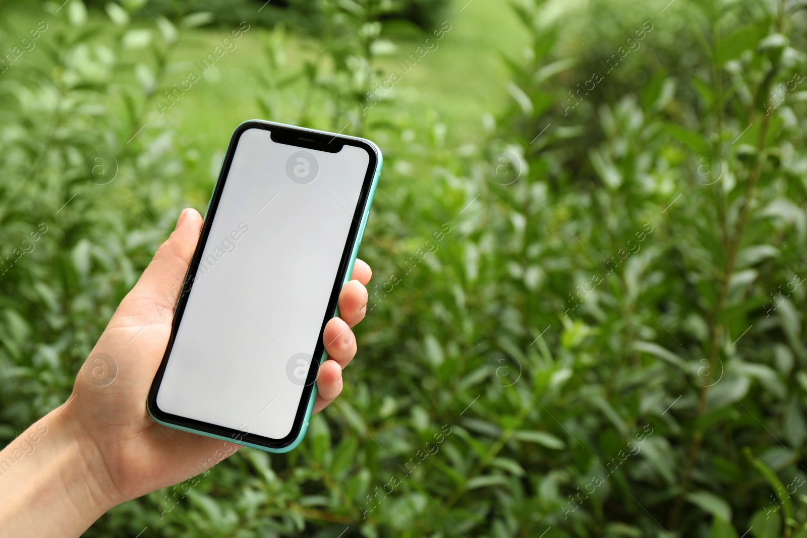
[request] how far is the smartphone at [266, 285] from the spot at [339, 245] in real life
Options: 6.3 cm | 3.9 cm
[reply] 3.9 cm
[request] Say which is more distant from the camera: the spot at [339, 245] or the spot at [426, 270].
Options: the spot at [339, 245] | the spot at [426, 270]
[reply] the spot at [426, 270]
[request] How far does the smartphone at [266, 285] lie from the point of view of this shot?
Options: 38.3 cm | 88.7 cm | 58.3 cm
[reply] 38.3 cm
[request] Please estimate how far the spot at [300, 239] lies from the spot at [57, 298].
Options: 19.4 cm | 10.6 cm | 3.1 cm | 5.8 cm
[reply] 19.4 cm
[request] how far away is the spot at [300, 239] from the camera in this shot
Options: 56.5 cm | 38.6 cm | 82.9 cm
[reply] 38.6 cm
[request] Depth reading at the spot at [57, 298]?
Options: 49.3 cm | 95.7 cm | 185.8 cm | 360.7 cm
[reply] 49.3 cm
